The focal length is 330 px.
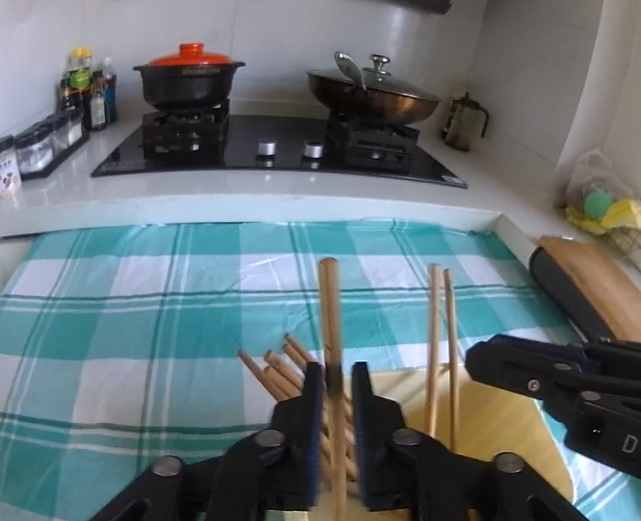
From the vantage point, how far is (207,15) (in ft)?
2.387

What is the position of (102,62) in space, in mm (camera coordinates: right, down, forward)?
(-624, -579, 679)

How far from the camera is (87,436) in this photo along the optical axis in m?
0.216

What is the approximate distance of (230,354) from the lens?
0.322m

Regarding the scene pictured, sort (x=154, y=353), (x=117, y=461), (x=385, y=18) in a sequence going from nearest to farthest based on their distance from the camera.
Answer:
1. (x=117, y=461)
2. (x=154, y=353)
3. (x=385, y=18)

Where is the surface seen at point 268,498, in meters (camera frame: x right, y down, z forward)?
(-0.013, 0.054, 0.062)

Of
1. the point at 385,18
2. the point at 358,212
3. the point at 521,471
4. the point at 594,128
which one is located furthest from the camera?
the point at 385,18

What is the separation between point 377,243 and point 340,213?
0.252ft

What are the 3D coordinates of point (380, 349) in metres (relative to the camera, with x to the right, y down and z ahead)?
(0.066, 0.097, 0.354)

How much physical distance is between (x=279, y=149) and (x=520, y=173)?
64.9 centimetres

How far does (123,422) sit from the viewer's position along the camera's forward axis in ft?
0.782

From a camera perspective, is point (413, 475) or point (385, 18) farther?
point (385, 18)

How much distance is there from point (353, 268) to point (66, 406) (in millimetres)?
396

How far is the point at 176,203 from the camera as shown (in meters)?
0.470

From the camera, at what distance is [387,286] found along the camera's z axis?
44.5cm

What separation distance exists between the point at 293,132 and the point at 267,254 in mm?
434

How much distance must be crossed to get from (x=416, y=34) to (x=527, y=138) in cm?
47.8

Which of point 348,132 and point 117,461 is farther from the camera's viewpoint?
point 348,132

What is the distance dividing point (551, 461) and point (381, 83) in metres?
0.700

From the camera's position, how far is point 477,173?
79.4 cm

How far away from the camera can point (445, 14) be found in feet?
2.690

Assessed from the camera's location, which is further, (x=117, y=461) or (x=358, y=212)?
(x=358, y=212)

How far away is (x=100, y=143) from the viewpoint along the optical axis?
2.095 ft
